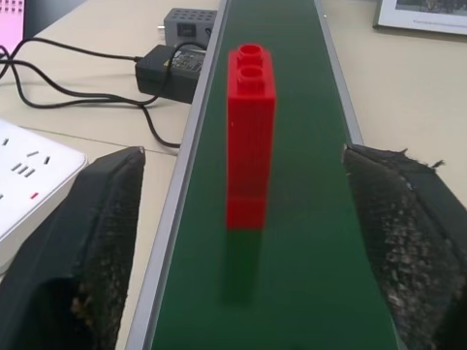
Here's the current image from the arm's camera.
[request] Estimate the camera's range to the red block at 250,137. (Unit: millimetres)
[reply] ~132 mm
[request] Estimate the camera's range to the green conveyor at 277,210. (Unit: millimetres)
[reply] ~168 mm
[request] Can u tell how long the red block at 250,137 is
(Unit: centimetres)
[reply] ~7.5 cm
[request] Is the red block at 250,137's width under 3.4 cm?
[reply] Yes
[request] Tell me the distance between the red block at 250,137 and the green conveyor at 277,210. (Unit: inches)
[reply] ~2.0 in
